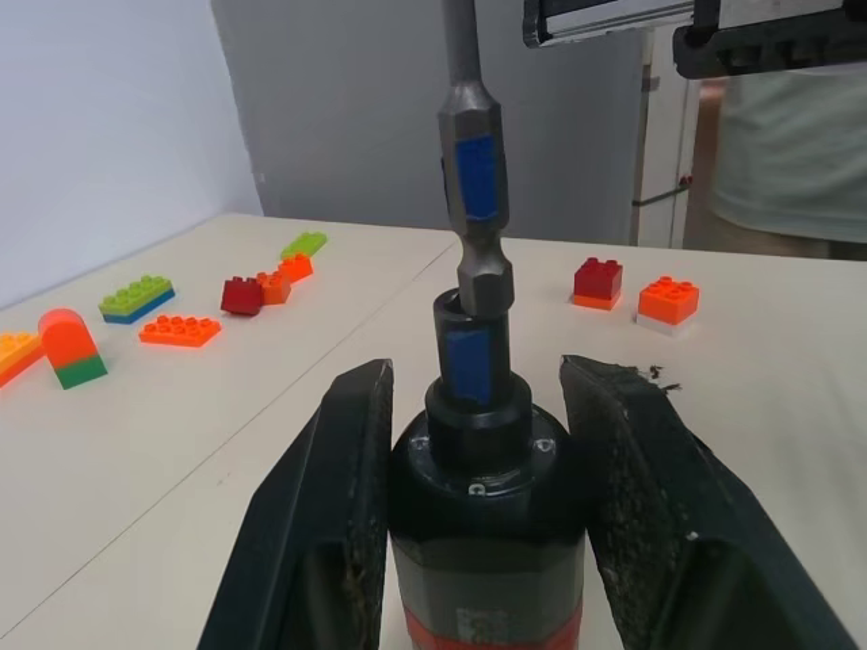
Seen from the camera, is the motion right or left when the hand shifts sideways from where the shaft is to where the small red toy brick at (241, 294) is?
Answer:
Left.
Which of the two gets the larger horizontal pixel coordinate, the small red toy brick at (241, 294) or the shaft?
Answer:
The shaft.
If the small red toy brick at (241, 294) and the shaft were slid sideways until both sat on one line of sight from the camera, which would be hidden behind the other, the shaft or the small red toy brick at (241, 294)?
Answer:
The small red toy brick.
